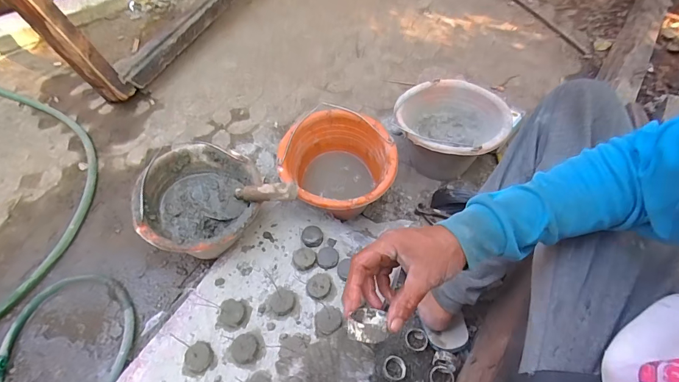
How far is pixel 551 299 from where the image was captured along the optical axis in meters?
0.42

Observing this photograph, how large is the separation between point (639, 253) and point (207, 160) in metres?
0.76

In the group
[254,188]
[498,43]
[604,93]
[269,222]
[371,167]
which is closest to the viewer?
[604,93]

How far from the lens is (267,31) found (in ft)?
4.42

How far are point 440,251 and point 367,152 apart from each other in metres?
0.54

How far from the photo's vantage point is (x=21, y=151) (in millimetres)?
990

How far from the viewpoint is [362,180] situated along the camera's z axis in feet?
2.87

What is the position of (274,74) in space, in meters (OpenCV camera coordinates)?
(-0.215, -0.387, 1.224)

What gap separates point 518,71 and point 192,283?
1.13 metres

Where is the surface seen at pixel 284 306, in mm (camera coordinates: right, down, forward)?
(-99, 210, 672)

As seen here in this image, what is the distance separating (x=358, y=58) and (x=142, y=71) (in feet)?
2.20

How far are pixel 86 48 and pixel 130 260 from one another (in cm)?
56.0

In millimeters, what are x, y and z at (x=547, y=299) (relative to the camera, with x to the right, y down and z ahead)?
(240, 125, 426)

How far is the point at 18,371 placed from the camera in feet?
2.21

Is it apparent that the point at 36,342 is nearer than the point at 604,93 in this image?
No

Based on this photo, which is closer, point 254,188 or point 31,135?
point 254,188

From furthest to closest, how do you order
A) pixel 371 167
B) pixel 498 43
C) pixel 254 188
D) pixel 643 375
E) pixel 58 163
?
pixel 498 43 > pixel 58 163 > pixel 371 167 > pixel 254 188 > pixel 643 375

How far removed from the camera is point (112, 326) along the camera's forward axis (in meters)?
0.73

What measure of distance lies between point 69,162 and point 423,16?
1252mm

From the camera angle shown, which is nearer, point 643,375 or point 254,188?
point 643,375

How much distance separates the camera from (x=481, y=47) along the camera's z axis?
4.284 ft

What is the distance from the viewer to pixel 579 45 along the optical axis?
48.50 inches

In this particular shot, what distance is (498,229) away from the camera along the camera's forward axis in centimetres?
37.4
